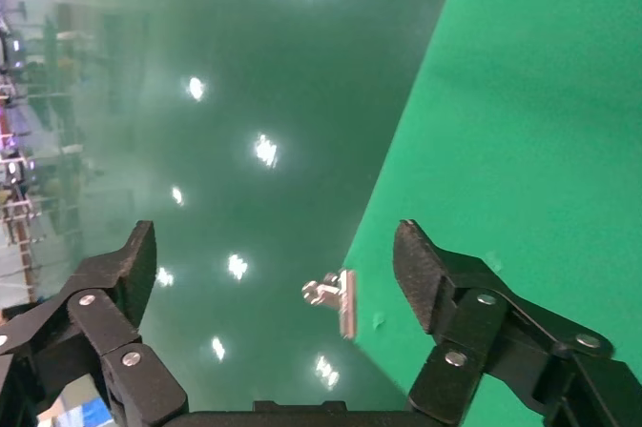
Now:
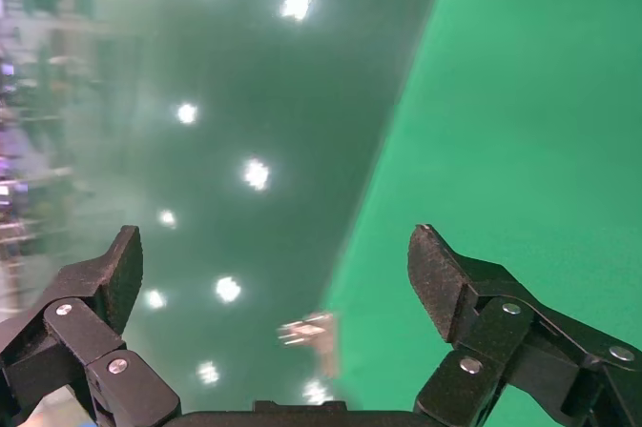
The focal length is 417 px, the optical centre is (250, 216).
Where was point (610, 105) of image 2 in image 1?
out of view
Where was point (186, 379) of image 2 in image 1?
[197, 352]
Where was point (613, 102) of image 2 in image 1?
out of view
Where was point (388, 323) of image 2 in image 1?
hidden
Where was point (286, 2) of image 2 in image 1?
out of view
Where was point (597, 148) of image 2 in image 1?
out of view
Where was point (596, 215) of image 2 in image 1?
out of view
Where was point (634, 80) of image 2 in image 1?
out of view
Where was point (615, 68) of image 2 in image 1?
out of view
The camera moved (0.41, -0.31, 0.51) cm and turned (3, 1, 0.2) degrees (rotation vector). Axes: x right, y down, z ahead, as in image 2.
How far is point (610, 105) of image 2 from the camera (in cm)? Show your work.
Match in image 1: out of view, so can't triangulate
Depth ≈ 21.4 cm
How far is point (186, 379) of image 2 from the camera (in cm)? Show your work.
Match in image 1: (197, 352)
Lens distortion: small
Without the rotation = (197, 352) rotated by (-3, -1, -0.2) degrees = (189, 377)
Shift in x = 189 - 186 = 3 px, too small to triangulate
Depth ≈ 64.2 cm
